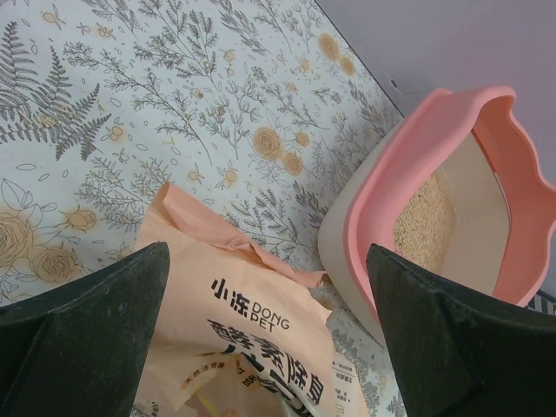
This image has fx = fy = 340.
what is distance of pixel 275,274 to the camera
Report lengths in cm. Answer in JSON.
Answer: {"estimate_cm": 24.4}
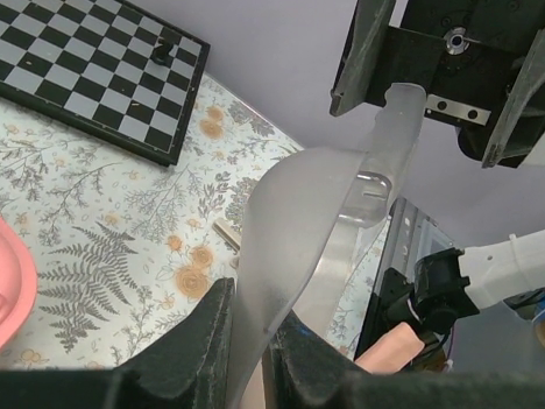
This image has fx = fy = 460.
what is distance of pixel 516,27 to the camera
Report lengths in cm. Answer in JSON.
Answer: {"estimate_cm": 27.8}
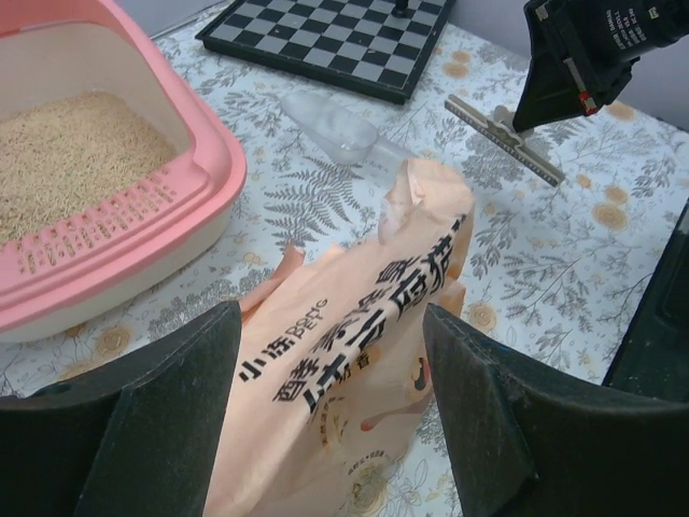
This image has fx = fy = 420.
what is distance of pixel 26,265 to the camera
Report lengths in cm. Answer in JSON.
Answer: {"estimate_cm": 29.4}
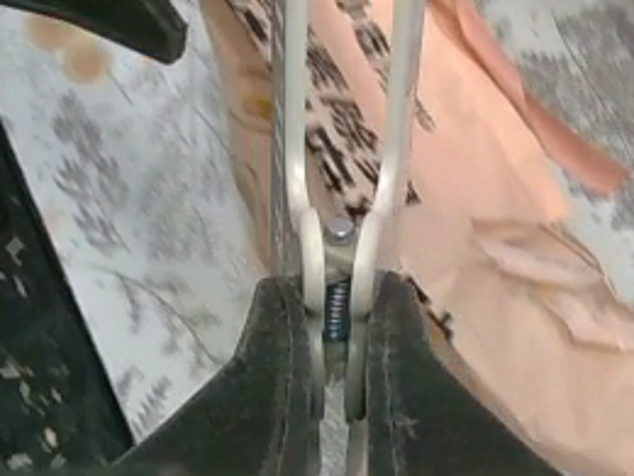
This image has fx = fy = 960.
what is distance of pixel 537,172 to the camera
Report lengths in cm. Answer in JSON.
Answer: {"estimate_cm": 38.0}
